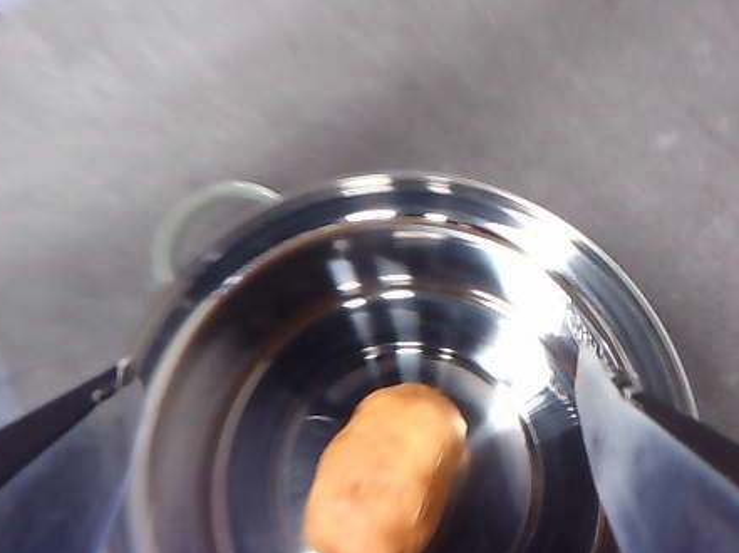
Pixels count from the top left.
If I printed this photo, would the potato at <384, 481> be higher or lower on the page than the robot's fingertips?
lower

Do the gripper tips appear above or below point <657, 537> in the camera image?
above

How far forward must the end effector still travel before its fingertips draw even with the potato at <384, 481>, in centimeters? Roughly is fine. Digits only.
14

